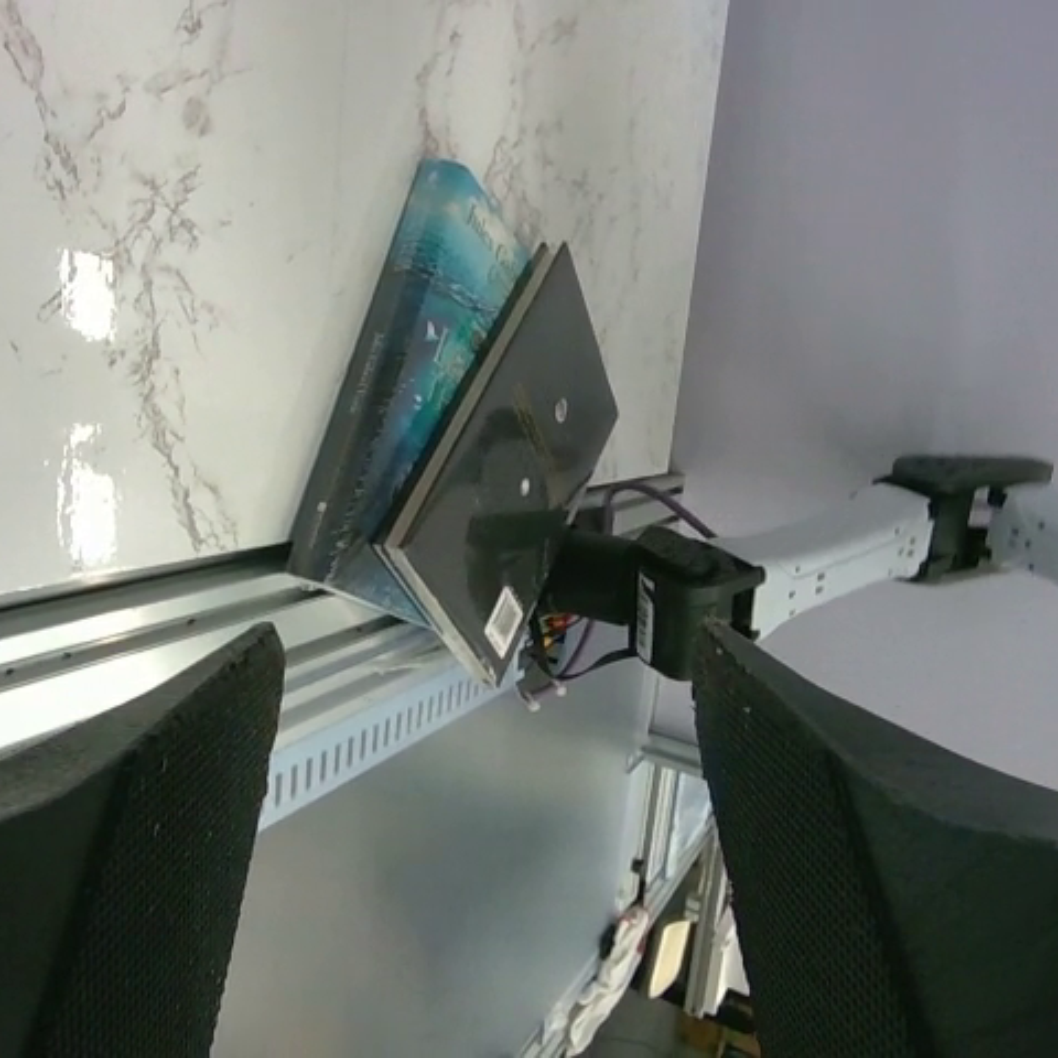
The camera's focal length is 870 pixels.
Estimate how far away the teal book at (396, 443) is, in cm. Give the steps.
True size: about 21.6 cm
Endpoints: (355, 595), (471, 172)
Size in pixels = sqrt((471 - 355)^2 + (595 - 172)^2) = 439 px
Distance = focal length * true size / size in pixels = 870 * 21.6 / 439 = 42.8 cm
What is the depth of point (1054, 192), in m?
0.71
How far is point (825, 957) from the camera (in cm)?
9.0
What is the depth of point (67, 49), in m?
0.27
